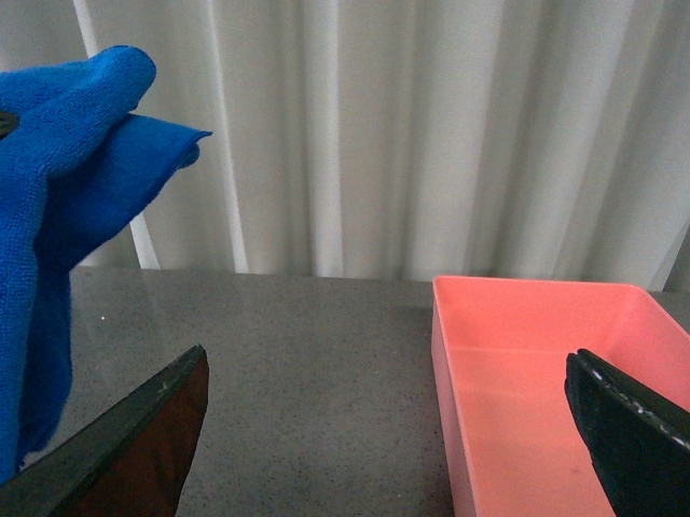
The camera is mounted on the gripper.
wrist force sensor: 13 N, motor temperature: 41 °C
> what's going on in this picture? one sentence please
an open gripper is over a dark grey speckled surface, with a blue towel on the left, an empty coral-pink bin on the right and a pale curtain behind.
> In this picture, how far from the camera is the bin @ (539, 366)? I need it in millimeters. No need to be exact.
Approximately 518 mm.
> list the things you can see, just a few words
blue towel, coral-pink bin, pale curtain, gripper fingers
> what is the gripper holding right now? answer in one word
nothing
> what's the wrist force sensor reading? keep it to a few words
13 N
> Looking at this photo, what's the depth of the surface at (223, 476)? I need it in millimeters. No need to be exact.
Approximately 398 mm.
